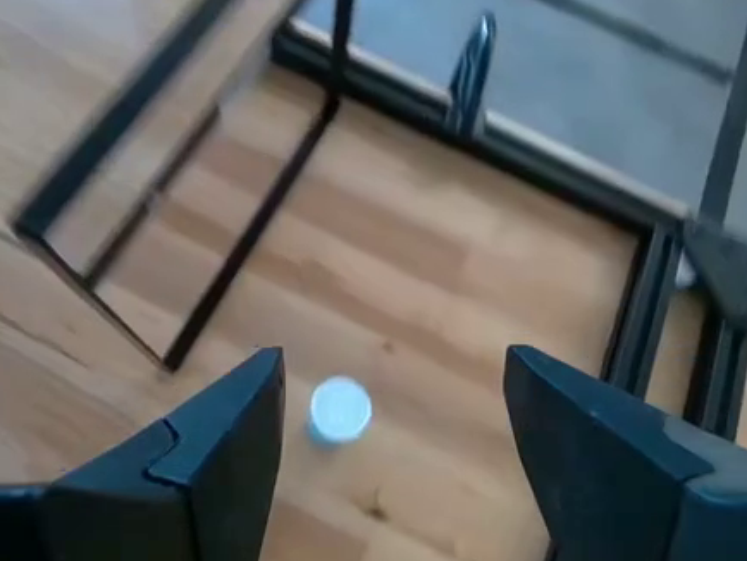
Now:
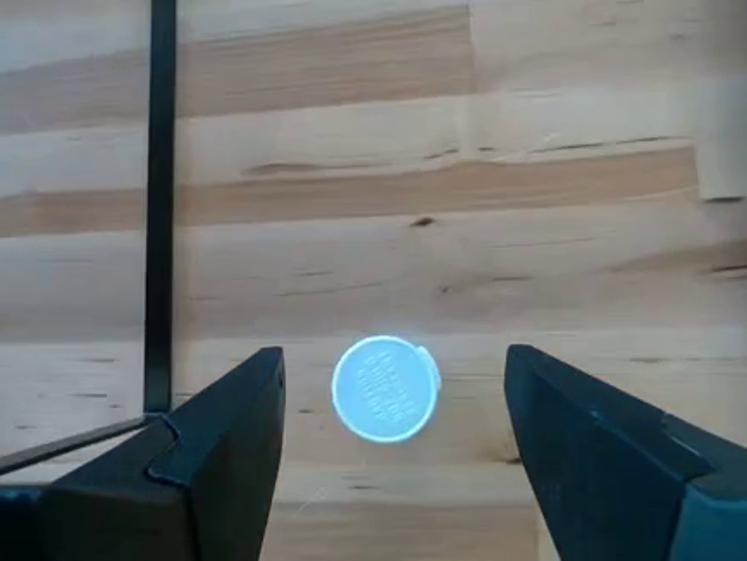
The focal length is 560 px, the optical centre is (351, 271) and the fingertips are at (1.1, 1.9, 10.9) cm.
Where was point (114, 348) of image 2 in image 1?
[163, 313]
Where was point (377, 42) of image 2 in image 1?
[412, 235]
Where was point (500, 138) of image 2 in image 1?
[450, 324]
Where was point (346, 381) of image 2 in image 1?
[324, 396]
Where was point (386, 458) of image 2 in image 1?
[295, 472]
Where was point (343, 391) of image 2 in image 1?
[320, 400]
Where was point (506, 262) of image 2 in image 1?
[420, 392]
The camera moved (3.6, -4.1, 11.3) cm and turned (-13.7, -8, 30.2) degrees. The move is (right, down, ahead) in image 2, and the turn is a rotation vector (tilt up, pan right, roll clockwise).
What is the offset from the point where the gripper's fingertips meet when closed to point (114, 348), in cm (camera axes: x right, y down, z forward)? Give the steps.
Match in image 1: (163, 313)
Lens distortion: small
Without the rotation = (163, 313) rotated by (13.7, 8, -30.2) degrees = (255, 251)
Disparity in x = 255 - 114 = 141 px
Pixels from centre = 255 - 351 = -96 px
Depth = (focal length · move right - pixels from centre · move ahead) / disparity = (560 · 3.6 - (-96) · 11.3) / 141 = (2016 - (-1084.8)) / 141 = 3100.8 / 141 = 22.0 cm
Right of the camera = (x - centre x) · depth / focal length = (114 - 351) · 22.0 / 560 = -9.3 cm
Down from the camera = (y - centre y) · depth / focal length = (348 - 271) · 22.0 / 560 = 3.0 cm
From the fingertips = (right, down, depth) - fingertips = (-9.3, 3.0, 22.0) - (1.1, 1.9, 10.9) = (-10.4, 1.1, 11.1) cm
Between the fingers? no
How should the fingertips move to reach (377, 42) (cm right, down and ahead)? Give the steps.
Match in image 1: (412, 235)
Lens distortion: small
Without the rotation = (412, 235) rotated by (13.7, 8, -30.2) degrees = (430, 50)
Disparity in x = 430 - 377 = 53 px
Pixels from centre = 430 - 351 = 79 px
Depth = (focal length · move right - pixels from centre · move ahead) / disparity = (560 · 3.6 - 79 · 11.3) / 53 = (2016 - 892.7) / 53 = 1123.3 / 53 = 21.2 cm
Right of the camera = (x - centre x) · depth / focal length = (377 - 351) · 21.2 / 560 = 1.0 cm
Down from the camera = (y - centre y) · depth / focal length = (42 - 271) · 21.2 / 560 = -8.7 cm
From the fingertips = (right, down, depth) - fingertips = (1.0, -8.7, 21.2) - (1.1, 1.9, 10.9) = (-0.1, -10.6, 10.3) cm
Between the fingers? no
